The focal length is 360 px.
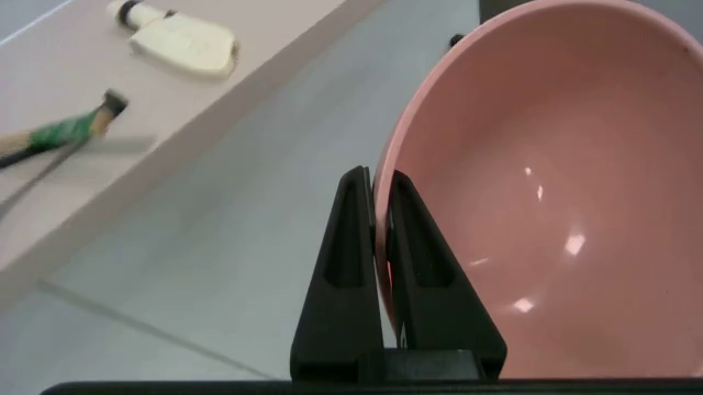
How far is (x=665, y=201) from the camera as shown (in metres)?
0.14

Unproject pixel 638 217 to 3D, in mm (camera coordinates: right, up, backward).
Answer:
(121, -6, -151)

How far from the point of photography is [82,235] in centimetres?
19.1

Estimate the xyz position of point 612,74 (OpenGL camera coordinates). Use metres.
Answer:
(0.096, 0.047, -0.131)

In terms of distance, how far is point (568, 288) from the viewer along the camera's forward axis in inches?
6.30

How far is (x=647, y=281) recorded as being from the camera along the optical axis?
14.7 centimetres

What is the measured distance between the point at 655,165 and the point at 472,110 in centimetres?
7.7

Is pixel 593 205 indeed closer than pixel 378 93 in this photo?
Yes

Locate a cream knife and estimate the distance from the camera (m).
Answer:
(181, 38), 0.267 m

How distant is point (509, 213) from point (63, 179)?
24.5 centimetres

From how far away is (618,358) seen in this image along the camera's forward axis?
0.460 ft

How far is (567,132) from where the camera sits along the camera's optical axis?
151mm

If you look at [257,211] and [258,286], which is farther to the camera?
[258,286]

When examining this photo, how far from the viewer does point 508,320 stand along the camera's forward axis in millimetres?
156

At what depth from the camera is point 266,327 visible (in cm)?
33.5

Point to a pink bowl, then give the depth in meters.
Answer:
(543, 187), 0.162 meters

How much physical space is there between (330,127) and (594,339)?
19.8 cm

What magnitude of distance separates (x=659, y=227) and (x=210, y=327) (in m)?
0.30
